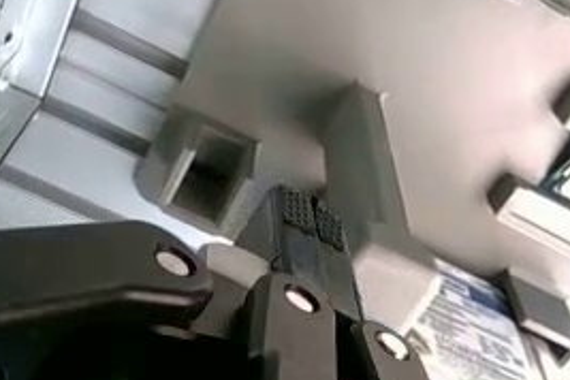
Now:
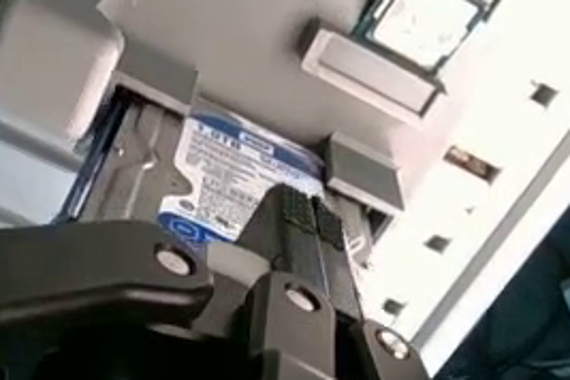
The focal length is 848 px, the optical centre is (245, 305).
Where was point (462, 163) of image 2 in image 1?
out of view
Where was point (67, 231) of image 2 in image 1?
on the gripper
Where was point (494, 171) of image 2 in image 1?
out of view
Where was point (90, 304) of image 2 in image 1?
on the gripper
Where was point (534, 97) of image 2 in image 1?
out of view
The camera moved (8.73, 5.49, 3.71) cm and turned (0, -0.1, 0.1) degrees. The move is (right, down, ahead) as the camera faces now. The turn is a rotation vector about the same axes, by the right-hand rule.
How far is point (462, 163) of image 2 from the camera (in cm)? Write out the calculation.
In image 1: out of view, so can't triangulate
Depth ≈ 37.2 cm
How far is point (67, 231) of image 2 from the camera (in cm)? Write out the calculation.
In image 1: it moves with the camera, so can't triangulate
Depth ≈ 10.7 cm
